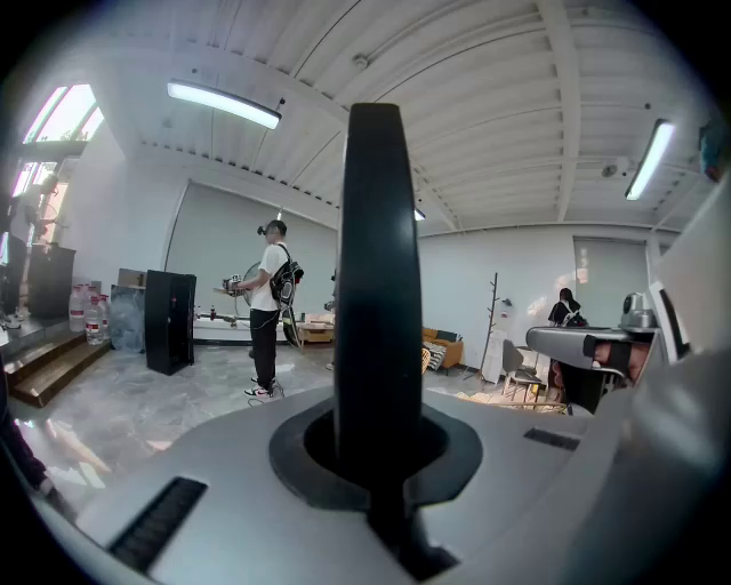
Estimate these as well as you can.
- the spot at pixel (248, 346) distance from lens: 2.54 m
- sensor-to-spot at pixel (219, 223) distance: 2.27 m
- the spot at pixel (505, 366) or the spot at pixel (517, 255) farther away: the spot at pixel (517, 255)
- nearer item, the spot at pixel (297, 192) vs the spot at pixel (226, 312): the spot at pixel (226, 312)
